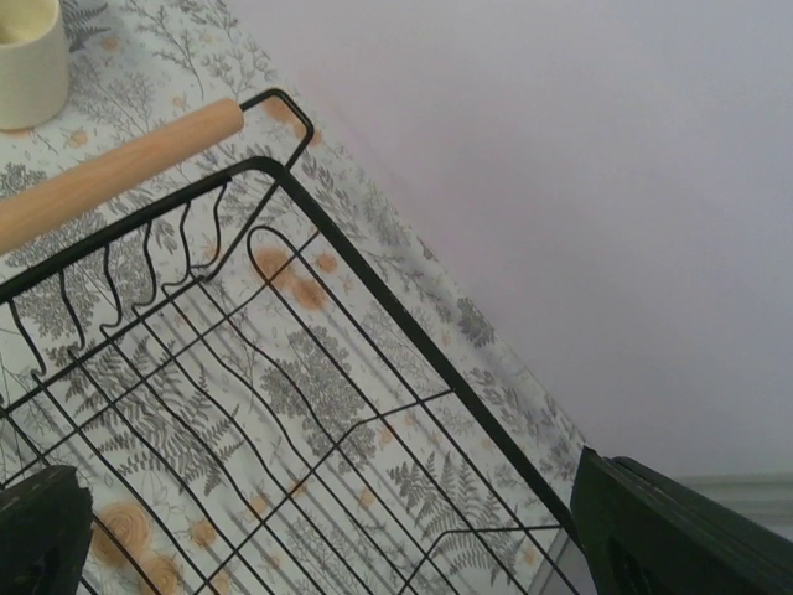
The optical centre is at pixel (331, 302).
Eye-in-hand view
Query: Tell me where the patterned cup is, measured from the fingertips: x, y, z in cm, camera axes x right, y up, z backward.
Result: (-23.2, 18.6, -28.6)
